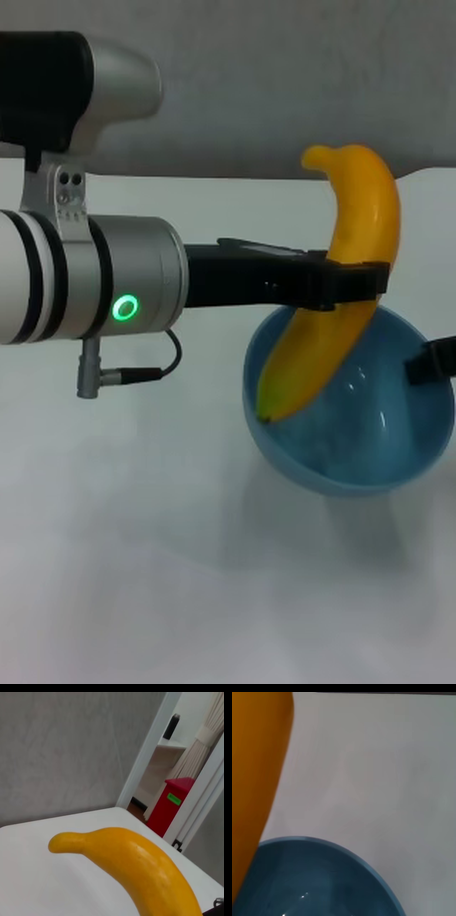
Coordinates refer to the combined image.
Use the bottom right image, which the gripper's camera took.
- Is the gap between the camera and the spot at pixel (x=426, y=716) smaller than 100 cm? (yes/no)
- Yes
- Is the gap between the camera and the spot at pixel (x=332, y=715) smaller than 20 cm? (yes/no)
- No
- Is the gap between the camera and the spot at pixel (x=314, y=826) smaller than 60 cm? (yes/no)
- Yes
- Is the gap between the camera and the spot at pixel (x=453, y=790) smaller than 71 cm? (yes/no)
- Yes
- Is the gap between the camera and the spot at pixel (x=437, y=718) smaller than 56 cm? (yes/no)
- Yes
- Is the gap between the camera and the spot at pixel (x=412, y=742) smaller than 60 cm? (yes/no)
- Yes
